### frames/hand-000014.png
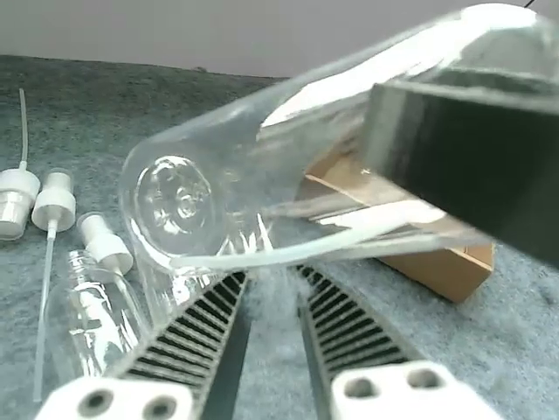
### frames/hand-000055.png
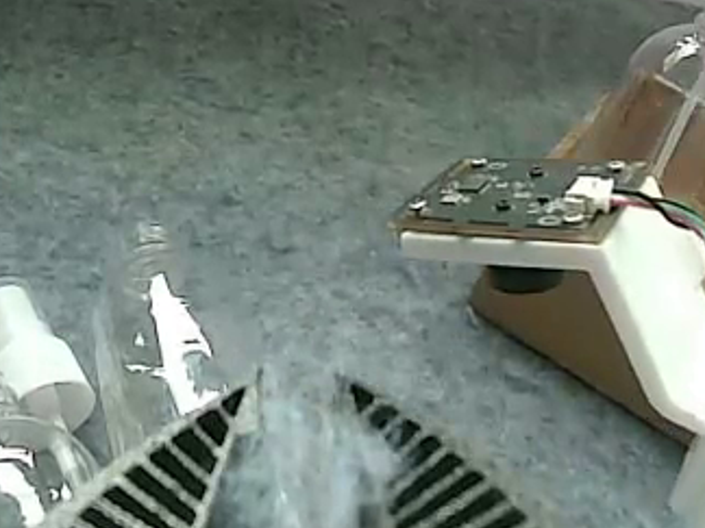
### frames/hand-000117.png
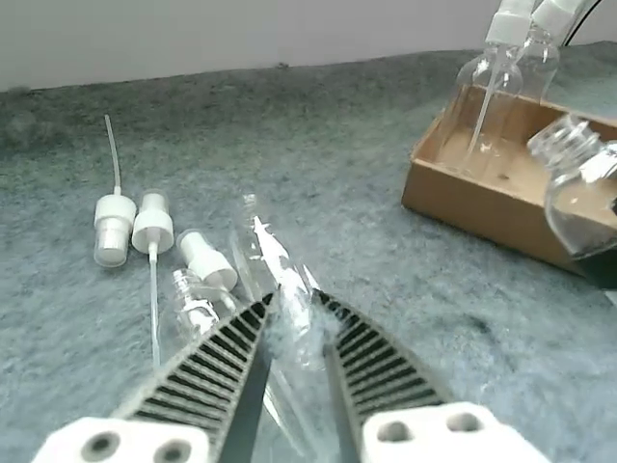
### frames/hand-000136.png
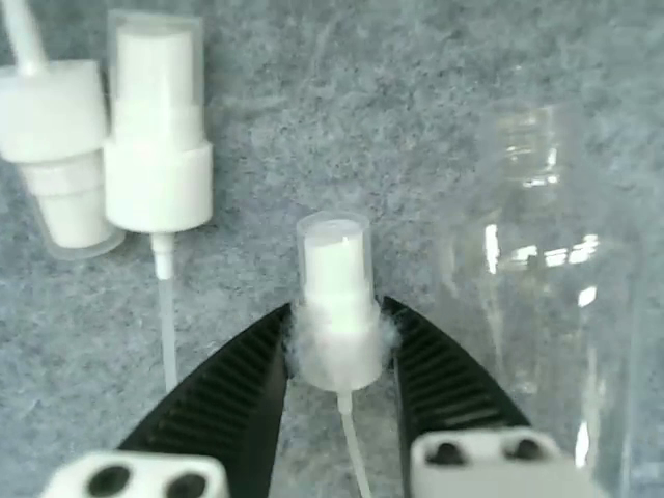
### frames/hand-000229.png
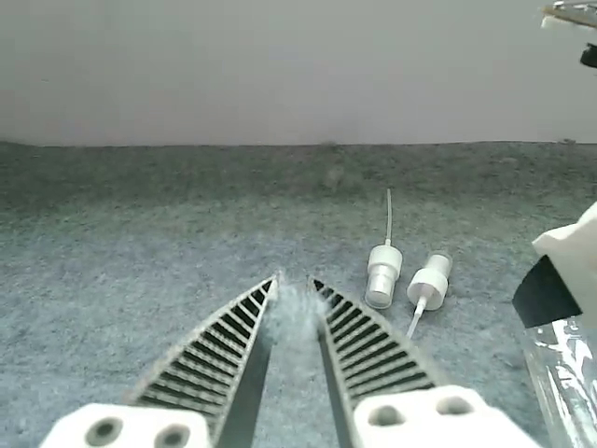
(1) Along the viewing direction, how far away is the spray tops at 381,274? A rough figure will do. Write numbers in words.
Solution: Eleven inches
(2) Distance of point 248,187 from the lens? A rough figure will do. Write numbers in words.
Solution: Sixteen inches
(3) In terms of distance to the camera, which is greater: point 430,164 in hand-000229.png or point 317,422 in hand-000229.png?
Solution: Point 430,164 in hand-000229.png
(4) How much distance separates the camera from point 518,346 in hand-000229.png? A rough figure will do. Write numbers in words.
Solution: Ten inches
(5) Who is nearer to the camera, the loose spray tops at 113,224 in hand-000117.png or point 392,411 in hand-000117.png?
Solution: Point 392,411 in hand-000117.png
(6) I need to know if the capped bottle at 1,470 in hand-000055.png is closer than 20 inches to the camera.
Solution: Yep
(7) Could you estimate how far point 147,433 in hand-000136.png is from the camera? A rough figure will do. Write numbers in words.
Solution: Three inches
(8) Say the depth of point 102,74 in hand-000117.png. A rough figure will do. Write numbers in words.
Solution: Sixteen inches
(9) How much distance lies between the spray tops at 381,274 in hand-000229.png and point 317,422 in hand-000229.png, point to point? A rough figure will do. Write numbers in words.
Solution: Four inches
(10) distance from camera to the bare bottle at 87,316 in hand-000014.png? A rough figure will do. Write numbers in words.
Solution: Eight inches
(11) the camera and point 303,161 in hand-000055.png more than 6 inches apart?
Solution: Yep
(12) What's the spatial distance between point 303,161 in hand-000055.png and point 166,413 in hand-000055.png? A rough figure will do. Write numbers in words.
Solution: Five inches
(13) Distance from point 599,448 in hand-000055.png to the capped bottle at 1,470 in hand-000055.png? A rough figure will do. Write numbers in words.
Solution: Seven inches
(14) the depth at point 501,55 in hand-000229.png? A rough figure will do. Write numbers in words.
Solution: Sixteen inches
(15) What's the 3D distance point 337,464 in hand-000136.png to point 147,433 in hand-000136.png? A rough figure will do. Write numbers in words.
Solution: Three inches
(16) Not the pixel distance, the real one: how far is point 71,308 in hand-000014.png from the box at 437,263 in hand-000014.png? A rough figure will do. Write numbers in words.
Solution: Nine inches
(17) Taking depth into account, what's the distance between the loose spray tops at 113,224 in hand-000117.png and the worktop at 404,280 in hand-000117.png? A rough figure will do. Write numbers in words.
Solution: Seven inches
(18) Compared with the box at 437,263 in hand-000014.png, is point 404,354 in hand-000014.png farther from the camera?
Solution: Nope
